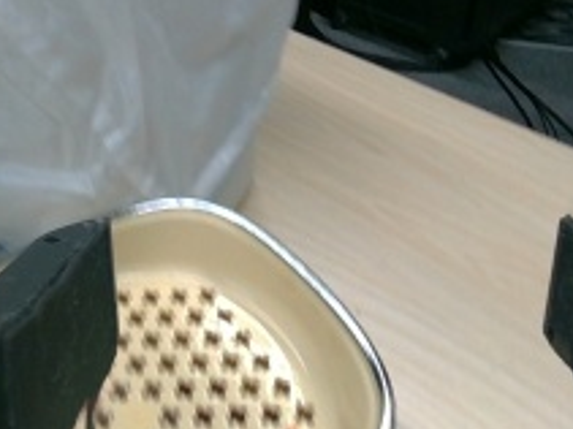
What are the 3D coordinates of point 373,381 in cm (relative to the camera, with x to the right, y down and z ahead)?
(2.6, 5.0, 17.9)

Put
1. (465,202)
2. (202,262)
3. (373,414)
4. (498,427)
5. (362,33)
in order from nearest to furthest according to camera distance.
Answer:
(373,414) < (202,262) < (498,427) < (465,202) < (362,33)

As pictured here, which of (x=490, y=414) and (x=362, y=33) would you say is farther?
(x=362, y=33)

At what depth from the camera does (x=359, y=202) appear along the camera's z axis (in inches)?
17.01

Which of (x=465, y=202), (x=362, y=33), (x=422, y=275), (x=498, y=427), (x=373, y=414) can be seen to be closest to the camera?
(x=373, y=414)

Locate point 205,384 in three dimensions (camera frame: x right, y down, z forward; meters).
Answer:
(-0.028, 0.059, 0.207)

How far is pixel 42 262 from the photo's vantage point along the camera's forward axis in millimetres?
78

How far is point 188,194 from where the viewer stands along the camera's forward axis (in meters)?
0.32

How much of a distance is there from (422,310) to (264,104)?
15.5 cm

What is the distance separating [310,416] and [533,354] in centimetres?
19.2

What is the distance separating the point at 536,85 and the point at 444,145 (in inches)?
56.33

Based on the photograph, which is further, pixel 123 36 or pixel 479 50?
pixel 479 50

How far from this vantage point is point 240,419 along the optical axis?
7.89 inches

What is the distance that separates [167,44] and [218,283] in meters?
0.11

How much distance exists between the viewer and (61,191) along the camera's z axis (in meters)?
0.28

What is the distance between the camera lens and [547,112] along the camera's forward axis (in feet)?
5.32

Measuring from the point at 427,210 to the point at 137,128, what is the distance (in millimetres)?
232

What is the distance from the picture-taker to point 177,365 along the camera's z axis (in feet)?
0.70

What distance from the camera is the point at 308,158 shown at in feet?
1.54

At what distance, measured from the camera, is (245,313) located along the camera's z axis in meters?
0.23

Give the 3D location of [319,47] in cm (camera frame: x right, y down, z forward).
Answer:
(3.4, -17.2, 60.7)

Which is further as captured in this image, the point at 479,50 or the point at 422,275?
the point at 479,50

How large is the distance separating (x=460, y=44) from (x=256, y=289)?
1.67 metres
